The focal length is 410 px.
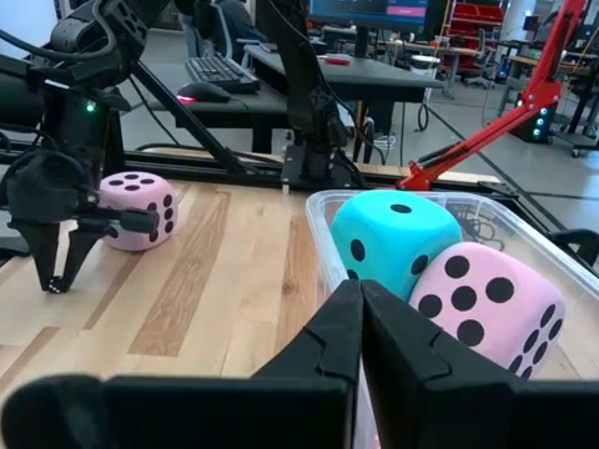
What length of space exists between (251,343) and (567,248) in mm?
496

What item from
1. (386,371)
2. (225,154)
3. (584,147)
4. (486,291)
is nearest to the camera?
(386,371)

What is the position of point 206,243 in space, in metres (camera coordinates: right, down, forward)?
(-0.124, 0.026, 0.553)

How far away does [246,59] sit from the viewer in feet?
4.651

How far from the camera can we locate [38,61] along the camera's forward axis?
1.286ft

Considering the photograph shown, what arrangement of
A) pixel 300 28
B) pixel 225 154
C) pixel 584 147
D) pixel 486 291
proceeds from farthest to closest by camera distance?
pixel 584 147 → pixel 225 154 → pixel 300 28 → pixel 486 291

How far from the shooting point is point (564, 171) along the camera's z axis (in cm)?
360.5

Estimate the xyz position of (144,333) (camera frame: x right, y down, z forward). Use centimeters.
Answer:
(-15.0, 10.6, 40.2)

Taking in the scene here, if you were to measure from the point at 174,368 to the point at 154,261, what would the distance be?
0.585 ft

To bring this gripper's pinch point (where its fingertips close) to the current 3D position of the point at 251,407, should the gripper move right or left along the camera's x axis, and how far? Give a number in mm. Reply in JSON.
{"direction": "left", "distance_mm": 21}

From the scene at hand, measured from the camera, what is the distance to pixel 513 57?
483.5 cm

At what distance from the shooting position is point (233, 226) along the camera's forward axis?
60.1cm

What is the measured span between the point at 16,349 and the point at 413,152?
129.21 inches

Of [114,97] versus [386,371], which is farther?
[114,97]

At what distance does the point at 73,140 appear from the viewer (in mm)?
409

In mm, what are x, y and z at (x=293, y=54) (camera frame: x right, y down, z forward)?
(-7, -248, 594)

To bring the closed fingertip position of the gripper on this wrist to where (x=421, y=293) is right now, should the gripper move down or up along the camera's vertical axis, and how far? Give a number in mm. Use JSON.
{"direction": "down", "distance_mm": 30}

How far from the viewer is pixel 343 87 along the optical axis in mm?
1098

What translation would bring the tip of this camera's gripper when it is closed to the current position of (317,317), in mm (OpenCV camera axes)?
(-13, 0, -28)

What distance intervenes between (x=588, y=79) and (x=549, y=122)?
587mm

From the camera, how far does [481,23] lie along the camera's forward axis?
4955mm

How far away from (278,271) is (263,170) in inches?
11.84

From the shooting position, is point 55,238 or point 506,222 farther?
point 55,238

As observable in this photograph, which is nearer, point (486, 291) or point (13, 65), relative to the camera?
point (486, 291)

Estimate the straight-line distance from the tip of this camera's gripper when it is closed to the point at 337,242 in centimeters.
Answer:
21.3

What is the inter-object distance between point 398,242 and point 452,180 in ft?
1.886

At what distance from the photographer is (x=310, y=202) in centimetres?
35.0
